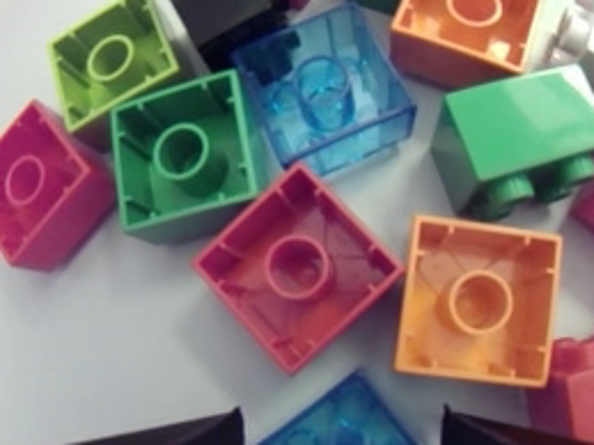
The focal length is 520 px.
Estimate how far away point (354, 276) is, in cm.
11.9
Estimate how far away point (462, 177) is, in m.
0.105
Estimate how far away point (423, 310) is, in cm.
10.6
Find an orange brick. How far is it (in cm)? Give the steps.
Position in the image: (482, 280)
Endpoints: (470, 378), (490, 226)
Size in the image = √((490 - 470)² + (378 - 226)²) = 153 px
Physical size ≈ 3.1 cm
Distance = focal length · physical size / size in the image = 520 · 3.1 / 153 = 10.5 cm
